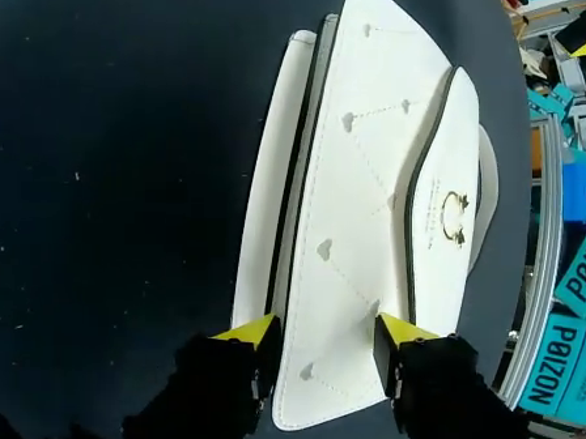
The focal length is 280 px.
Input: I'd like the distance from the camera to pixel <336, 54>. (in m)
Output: ~0.091 metres
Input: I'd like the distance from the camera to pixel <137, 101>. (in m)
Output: ~0.110 metres
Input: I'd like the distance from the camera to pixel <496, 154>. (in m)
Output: ~0.259 metres
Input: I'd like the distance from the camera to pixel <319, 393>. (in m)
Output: ~0.099 metres
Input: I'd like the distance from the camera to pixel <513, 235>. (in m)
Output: ~0.291 metres
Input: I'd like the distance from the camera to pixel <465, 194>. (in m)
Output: ~0.136 metres
